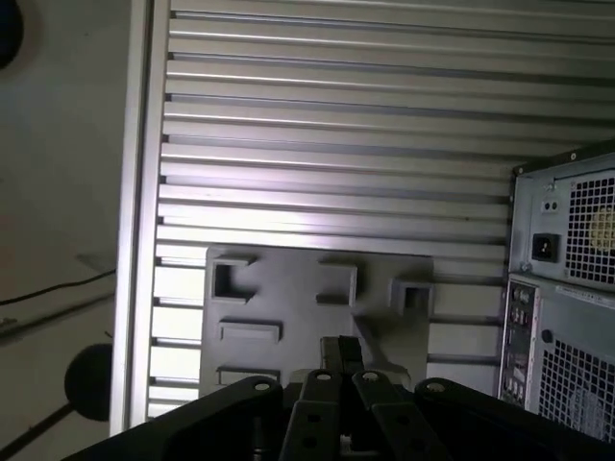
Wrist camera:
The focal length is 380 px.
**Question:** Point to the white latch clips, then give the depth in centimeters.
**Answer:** No white latch clips in view, so I can't say.

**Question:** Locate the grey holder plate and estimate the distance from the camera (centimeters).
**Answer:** column 307, row 317, 36.1 cm

